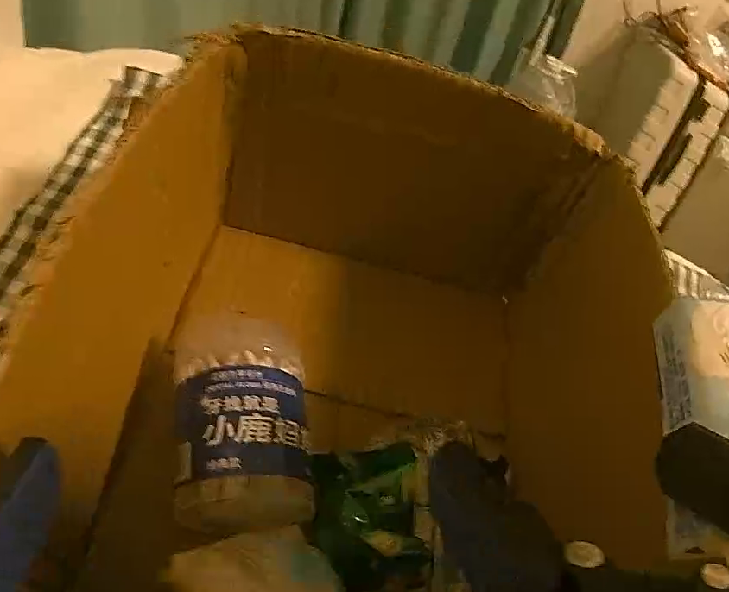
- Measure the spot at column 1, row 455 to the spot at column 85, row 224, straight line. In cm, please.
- 7.0 cm
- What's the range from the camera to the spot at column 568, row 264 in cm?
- 28.9 cm
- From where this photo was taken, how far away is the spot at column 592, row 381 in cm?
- 24.0 cm
